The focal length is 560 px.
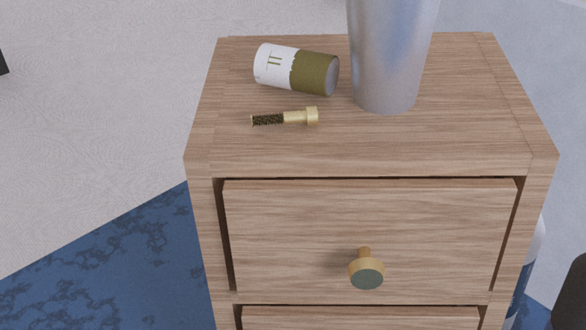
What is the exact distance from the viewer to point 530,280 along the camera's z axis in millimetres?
1176

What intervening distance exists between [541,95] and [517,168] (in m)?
0.651

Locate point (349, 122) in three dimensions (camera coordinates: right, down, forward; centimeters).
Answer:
(4.2, -3.1, 41.5)

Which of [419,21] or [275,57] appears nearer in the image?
[419,21]

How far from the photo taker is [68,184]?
2.223 meters

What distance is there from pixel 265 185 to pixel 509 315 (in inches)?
20.47

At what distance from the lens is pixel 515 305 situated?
0.749 metres

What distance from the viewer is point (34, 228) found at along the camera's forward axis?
203.6 cm

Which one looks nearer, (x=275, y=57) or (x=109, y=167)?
(x=275, y=57)

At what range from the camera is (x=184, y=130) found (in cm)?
248.9

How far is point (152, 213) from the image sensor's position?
100.6 cm

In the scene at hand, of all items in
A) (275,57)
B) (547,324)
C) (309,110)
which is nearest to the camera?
(309,110)

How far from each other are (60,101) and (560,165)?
2.375 metres

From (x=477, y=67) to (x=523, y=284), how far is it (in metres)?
0.374

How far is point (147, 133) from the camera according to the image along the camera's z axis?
247.8 centimetres

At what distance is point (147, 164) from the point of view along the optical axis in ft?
7.570

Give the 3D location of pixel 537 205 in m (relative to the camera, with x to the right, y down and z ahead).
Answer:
(0.178, 0.029, 0.406)

